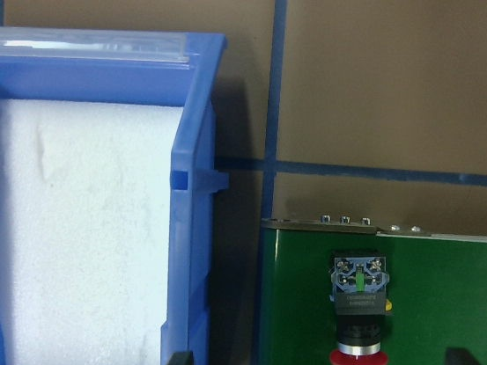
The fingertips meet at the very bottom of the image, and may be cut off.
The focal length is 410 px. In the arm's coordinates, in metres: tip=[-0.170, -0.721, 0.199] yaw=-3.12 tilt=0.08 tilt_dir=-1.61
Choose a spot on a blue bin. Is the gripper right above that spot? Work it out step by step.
Blue bin: at (159, 68)
Spot straight below the gripper: (302, 288)
Error right in the picture ≈ -0.097 m
Error up in the picture ≈ 0.157 m
Picture right, in the arm's axes = (cos(yaw), sin(yaw)) = (cos(-3.12), sin(-3.12)) = (-1.000, -0.022)
Picture up, in the arm's axes = (-sin(yaw), cos(yaw)) = (0.022, -1.000)
Move = error right × picture right + error up × picture up = -0.097 × (-1.000, -0.022) + 0.157 × (0.022, -1.000) = (0.100, -0.155) m
New position = tip + move = (-0.170, -0.721) + (0.100, -0.155) = (-0.070, -0.876) m
Distance to move = √(0.100² + (-0.155)²) = 0.184 m
Lined up (within 0.02 m)? 0.184 ≥ 0.02, so no
